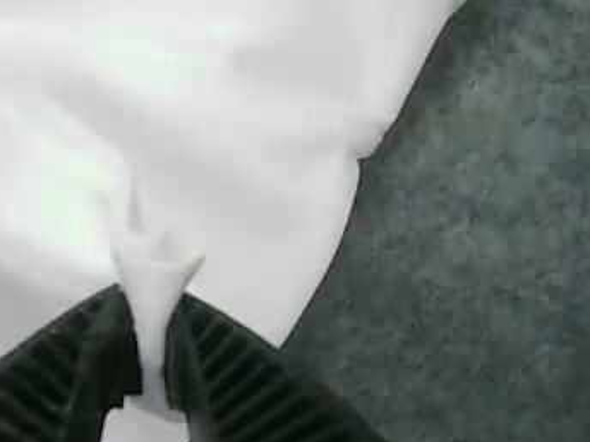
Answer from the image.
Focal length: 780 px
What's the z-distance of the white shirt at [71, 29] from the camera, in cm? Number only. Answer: 16.6
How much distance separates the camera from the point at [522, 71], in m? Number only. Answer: 0.191
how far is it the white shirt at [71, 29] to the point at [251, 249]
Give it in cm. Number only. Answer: 6.2
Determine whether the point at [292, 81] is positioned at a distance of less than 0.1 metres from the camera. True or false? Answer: False
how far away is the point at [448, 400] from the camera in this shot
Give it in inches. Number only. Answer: 7.4
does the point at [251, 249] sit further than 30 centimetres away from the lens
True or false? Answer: False
